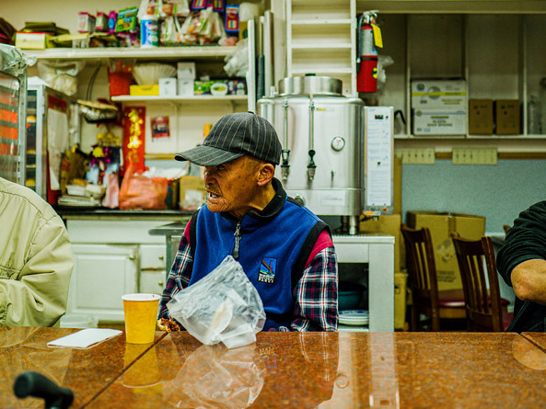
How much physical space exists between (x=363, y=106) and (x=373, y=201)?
62 centimetres

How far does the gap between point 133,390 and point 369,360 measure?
52 cm

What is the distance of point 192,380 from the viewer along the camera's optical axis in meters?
1.18

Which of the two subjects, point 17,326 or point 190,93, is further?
point 190,93

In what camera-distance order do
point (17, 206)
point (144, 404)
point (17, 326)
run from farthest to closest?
1. point (17, 206)
2. point (17, 326)
3. point (144, 404)

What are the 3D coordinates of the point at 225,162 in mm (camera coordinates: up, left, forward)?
(129, 146, 1805)

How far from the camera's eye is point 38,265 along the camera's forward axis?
2.02m

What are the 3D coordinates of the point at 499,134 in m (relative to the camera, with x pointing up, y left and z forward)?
(0.63, -2.05, 5.38)

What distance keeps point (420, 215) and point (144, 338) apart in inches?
153

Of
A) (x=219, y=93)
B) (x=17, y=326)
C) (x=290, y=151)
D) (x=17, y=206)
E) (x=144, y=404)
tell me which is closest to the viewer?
(x=144, y=404)

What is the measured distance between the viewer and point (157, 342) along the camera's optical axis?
1500 millimetres

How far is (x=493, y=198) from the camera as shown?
551 cm

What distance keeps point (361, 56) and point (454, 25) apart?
182 cm

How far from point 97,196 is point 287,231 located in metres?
3.73

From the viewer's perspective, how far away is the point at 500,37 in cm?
553

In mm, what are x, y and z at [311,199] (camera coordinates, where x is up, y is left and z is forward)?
(29, -243, 3733)

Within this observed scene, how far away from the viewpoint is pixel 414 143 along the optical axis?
553 cm

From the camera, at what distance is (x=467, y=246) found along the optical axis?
3.25m

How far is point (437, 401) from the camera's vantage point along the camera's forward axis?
1.06 metres

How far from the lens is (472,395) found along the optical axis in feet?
3.56

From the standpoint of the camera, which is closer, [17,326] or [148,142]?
[17,326]

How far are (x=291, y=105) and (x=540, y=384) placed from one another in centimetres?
277

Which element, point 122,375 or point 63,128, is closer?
point 122,375
